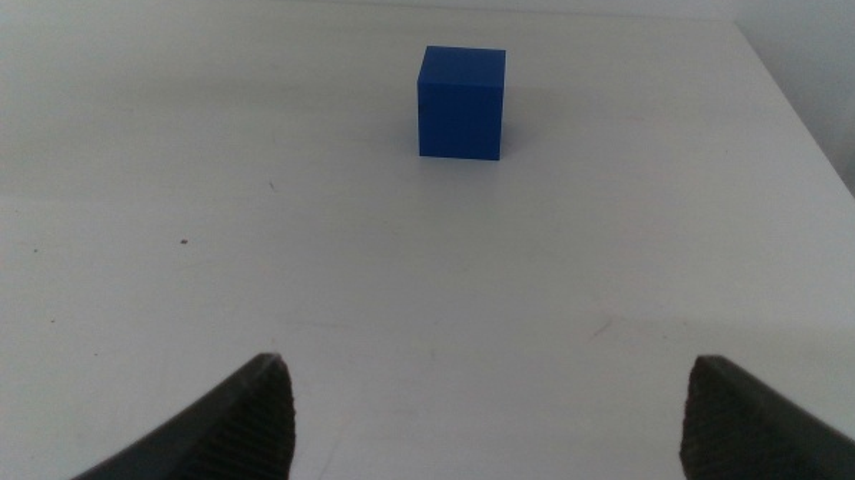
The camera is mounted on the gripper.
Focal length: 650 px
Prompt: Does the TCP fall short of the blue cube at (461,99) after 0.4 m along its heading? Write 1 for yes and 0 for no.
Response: 0

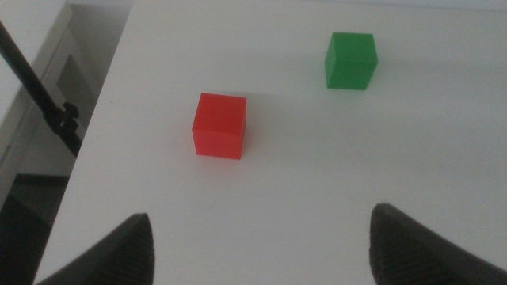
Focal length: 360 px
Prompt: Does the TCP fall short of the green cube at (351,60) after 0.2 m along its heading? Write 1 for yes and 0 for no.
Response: 1

